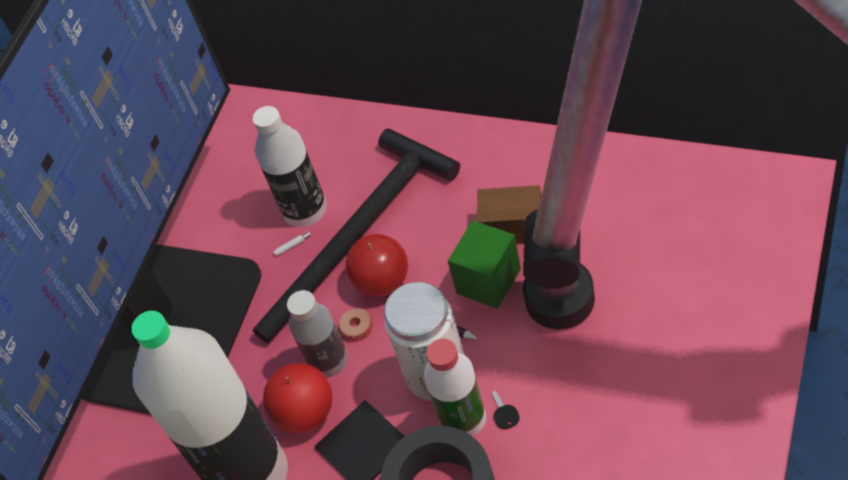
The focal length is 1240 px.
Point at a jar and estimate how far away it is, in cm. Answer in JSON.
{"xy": [418, 329], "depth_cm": 124.5}
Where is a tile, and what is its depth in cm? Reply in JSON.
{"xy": [360, 443], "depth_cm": 133.7}
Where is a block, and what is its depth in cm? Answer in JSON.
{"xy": [507, 208], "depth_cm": 143.0}
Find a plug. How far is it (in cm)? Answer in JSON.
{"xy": [291, 244], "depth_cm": 150.7}
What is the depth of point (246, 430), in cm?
122.2
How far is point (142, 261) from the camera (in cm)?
138.1
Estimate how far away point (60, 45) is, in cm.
118.0
